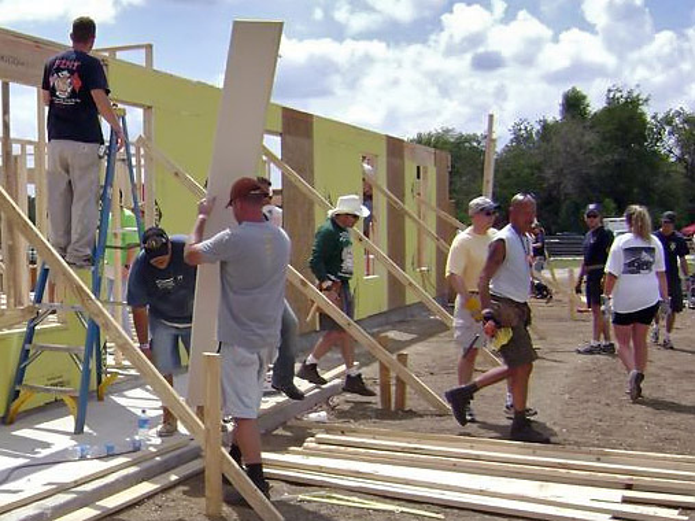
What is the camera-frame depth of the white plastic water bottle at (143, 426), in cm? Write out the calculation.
Edges: (145, 408), (142, 443)
Actual size parallel to the image plane ~ 23.9 cm
Size in pixels = sqrt((145 - 142)**2 + (443 - 408)**2) = 35 px
Focal length ~ 860 px
Distance from the camera = focal length * actual size / size in pixels = 860 * 23.9 / 35 = 587.3 cm
